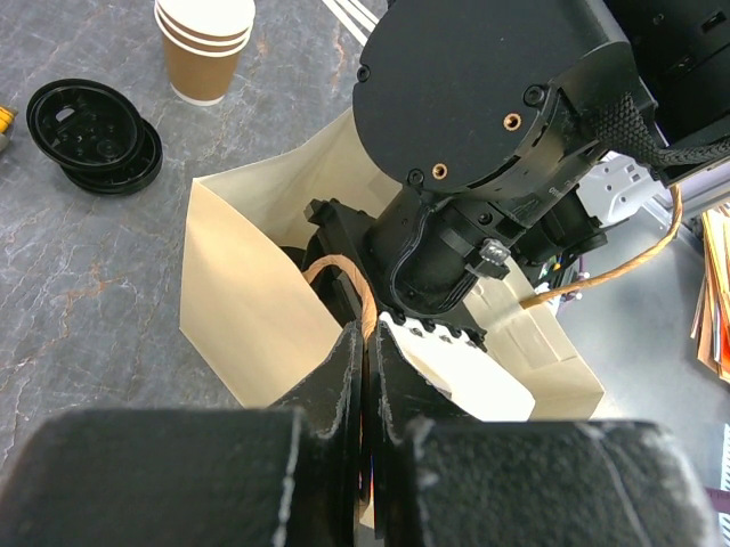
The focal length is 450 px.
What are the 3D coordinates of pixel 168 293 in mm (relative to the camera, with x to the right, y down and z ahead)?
(-194, 18, 425)

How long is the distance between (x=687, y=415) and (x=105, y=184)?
798 millimetres

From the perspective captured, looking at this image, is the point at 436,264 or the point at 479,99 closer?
the point at 479,99

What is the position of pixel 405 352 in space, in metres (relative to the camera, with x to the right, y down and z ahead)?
(0.013, 0.031, 0.177)

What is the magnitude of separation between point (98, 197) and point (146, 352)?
6.29 inches

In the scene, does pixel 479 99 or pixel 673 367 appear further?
pixel 673 367

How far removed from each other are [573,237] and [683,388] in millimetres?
348

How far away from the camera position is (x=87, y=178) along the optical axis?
0.401 m

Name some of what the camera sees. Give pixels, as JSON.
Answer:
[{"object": "paper bag", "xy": [228, 285]}]

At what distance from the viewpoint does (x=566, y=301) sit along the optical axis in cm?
62.1

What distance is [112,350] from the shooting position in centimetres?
39.0

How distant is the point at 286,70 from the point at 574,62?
536mm

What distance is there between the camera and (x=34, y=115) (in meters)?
0.380

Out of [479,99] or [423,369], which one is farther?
[423,369]

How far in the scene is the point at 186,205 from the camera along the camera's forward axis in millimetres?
461

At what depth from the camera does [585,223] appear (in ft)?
1.629

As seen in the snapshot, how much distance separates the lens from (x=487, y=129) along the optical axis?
124mm

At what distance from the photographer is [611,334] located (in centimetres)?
64.0
